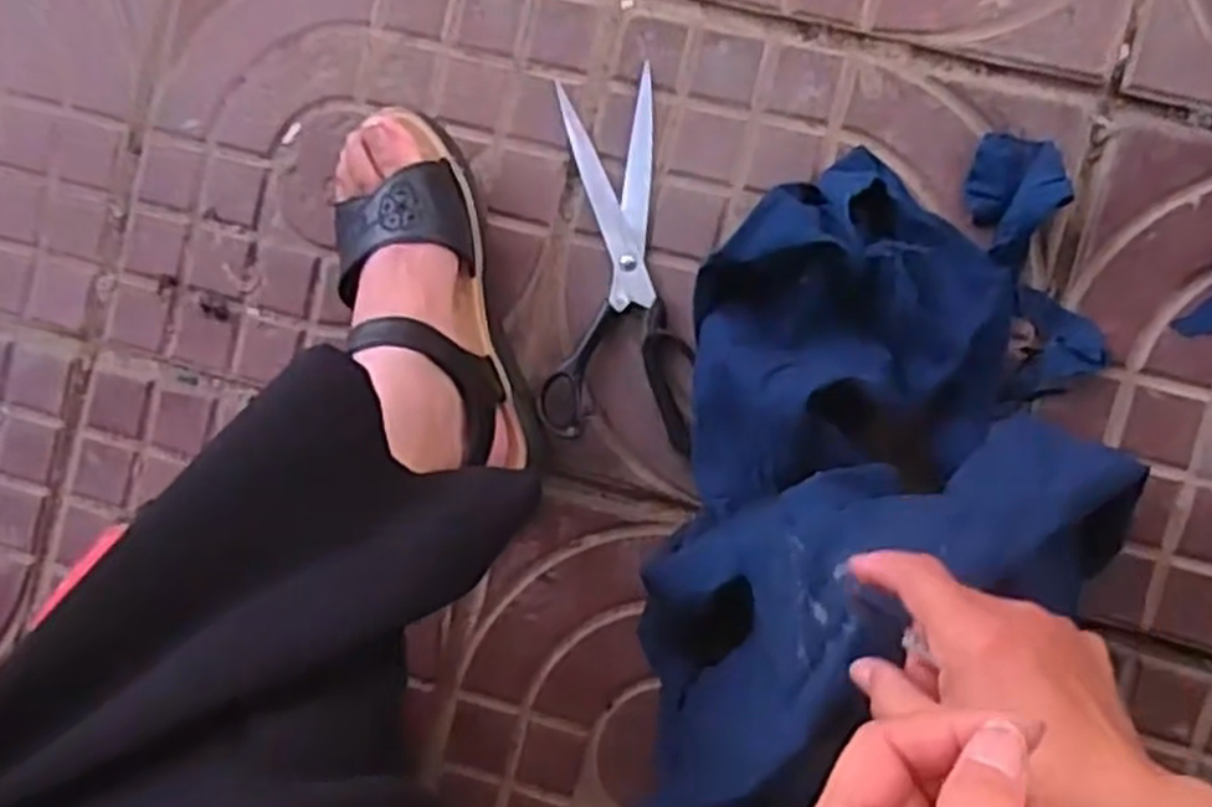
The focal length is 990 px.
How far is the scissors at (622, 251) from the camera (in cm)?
62.6
